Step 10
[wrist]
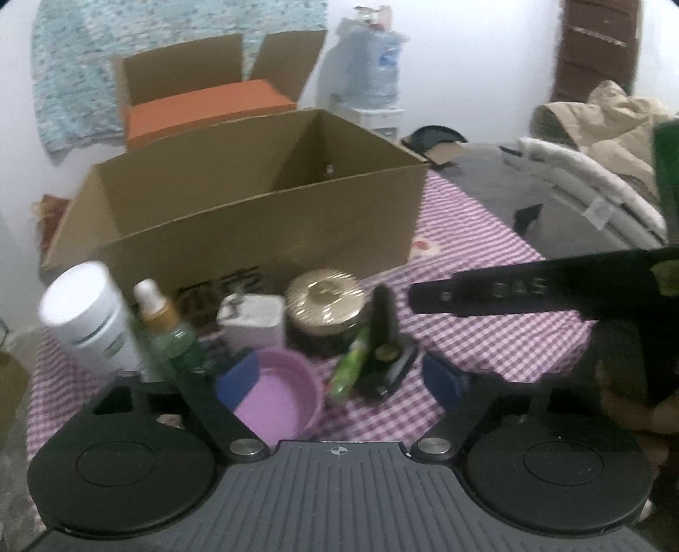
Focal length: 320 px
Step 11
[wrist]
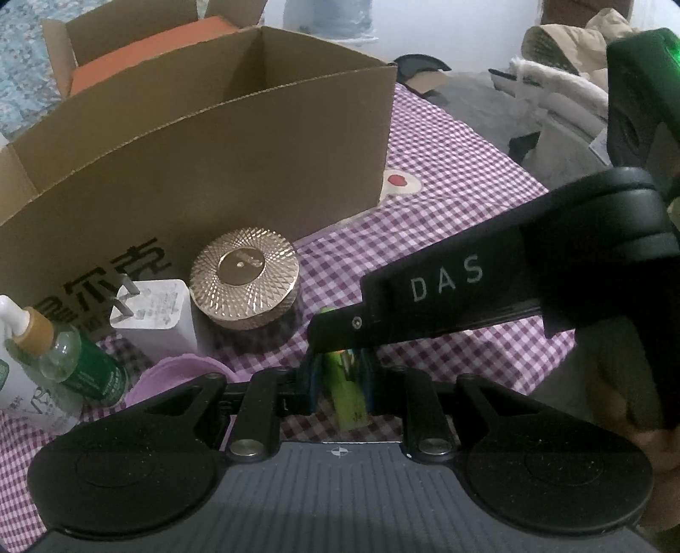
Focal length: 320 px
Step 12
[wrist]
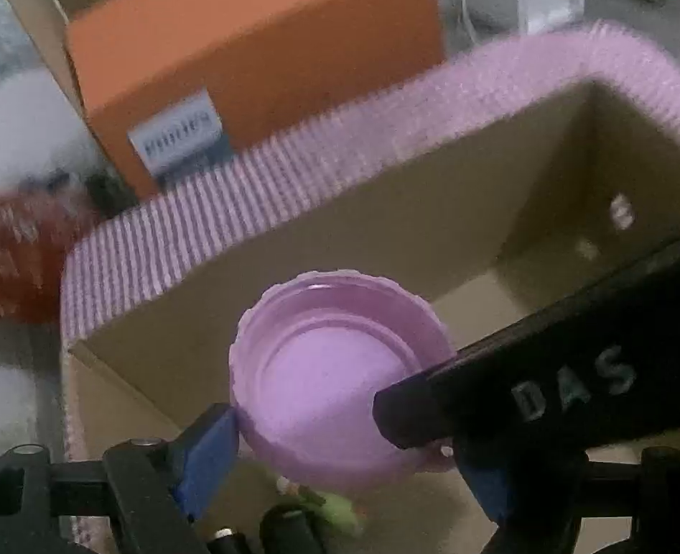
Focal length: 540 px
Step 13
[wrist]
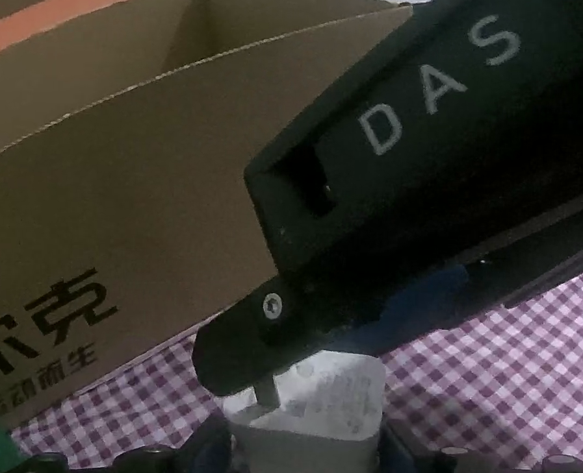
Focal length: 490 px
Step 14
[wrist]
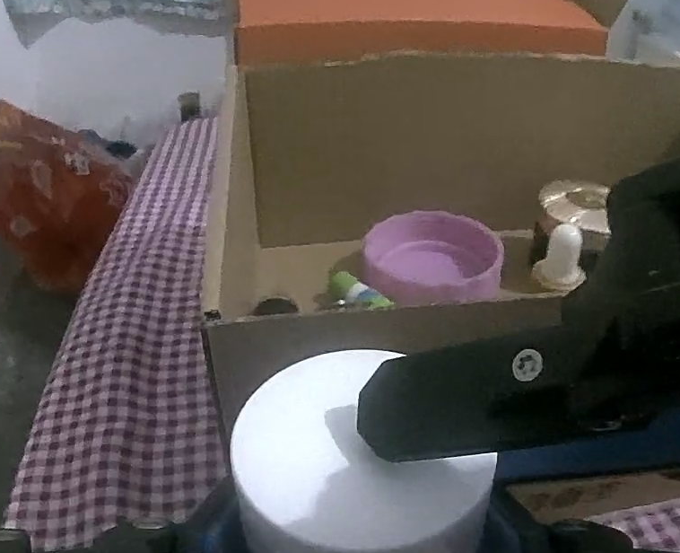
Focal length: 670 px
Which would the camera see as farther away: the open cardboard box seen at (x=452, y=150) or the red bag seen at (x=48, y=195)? The red bag.
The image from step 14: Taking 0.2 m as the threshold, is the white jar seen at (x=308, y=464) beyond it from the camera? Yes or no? No.
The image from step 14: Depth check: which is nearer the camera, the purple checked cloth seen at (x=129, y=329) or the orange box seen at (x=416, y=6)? The purple checked cloth.
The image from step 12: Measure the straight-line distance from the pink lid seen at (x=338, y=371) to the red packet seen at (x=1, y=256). Approximately 0.87 m.
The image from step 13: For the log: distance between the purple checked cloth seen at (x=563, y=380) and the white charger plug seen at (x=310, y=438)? Approximately 0.12 m.
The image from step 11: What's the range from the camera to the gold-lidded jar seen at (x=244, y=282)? Approximately 0.15 m.
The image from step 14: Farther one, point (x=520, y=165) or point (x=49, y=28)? Point (x=49, y=28).
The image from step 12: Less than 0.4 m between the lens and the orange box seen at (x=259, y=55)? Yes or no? No.
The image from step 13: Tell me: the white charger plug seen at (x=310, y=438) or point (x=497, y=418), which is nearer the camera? The white charger plug seen at (x=310, y=438).
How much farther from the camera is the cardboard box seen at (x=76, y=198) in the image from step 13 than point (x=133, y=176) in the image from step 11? 0.03 m.
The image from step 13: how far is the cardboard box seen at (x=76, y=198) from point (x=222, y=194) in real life Approximately 0.06 m.
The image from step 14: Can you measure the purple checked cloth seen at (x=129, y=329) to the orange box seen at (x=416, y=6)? Approximately 0.53 m.
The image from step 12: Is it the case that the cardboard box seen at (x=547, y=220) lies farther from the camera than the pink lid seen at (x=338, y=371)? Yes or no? Yes.
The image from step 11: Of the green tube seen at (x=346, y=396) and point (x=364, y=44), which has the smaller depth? The green tube seen at (x=346, y=396).
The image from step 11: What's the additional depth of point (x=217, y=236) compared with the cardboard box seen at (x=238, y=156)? Approximately 0.03 m.
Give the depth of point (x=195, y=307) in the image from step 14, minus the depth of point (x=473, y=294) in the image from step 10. 0.22 m.
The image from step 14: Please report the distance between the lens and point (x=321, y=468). Approximately 0.11 m.
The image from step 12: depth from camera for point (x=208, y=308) Approximately 0.26 m.
